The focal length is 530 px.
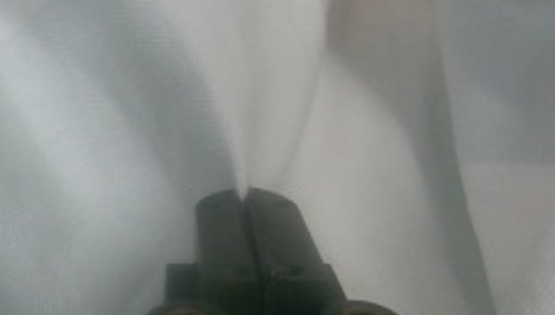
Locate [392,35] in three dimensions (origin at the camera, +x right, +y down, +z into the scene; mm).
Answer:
(38, -41, 194)

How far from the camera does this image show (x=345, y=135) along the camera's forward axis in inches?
7.29

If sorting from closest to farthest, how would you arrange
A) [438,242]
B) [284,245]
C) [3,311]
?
[284,245], [3,311], [438,242]

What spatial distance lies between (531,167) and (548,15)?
0.047m

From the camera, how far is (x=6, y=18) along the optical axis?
0.156m

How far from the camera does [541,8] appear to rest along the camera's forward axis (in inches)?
7.24

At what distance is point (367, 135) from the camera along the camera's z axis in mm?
188

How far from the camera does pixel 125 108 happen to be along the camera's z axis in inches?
5.88

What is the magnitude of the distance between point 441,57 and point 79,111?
12.1 centimetres

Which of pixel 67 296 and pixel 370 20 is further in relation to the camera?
pixel 370 20

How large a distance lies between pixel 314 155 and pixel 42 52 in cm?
9.1

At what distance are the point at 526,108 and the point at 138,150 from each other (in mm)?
122

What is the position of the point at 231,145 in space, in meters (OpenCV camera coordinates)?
(-0.012, -0.003, 0.132)

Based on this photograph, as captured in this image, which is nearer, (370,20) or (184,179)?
(184,179)

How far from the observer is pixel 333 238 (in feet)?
0.567

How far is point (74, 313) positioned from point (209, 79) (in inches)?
2.79

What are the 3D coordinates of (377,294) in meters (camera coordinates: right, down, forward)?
(0.031, 0.043, 0.171)

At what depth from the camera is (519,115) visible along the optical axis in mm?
182

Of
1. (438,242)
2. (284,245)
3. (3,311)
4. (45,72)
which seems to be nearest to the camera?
(284,245)

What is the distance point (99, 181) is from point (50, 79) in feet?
0.124

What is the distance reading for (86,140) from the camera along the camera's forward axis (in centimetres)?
14.8

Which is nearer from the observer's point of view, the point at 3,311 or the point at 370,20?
the point at 3,311

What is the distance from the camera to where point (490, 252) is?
0.173 m
